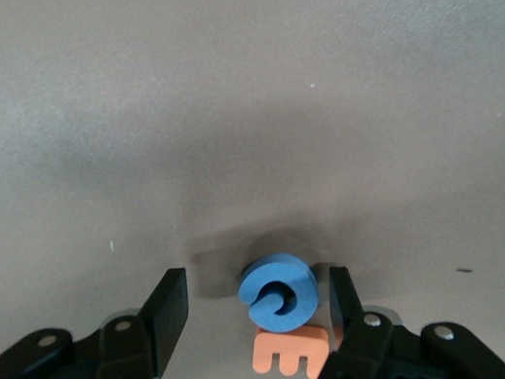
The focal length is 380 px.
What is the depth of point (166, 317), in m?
0.128
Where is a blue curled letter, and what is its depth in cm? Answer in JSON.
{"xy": [278, 284], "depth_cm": 16.1}
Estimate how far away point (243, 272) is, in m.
0.162
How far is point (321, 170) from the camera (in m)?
0.151
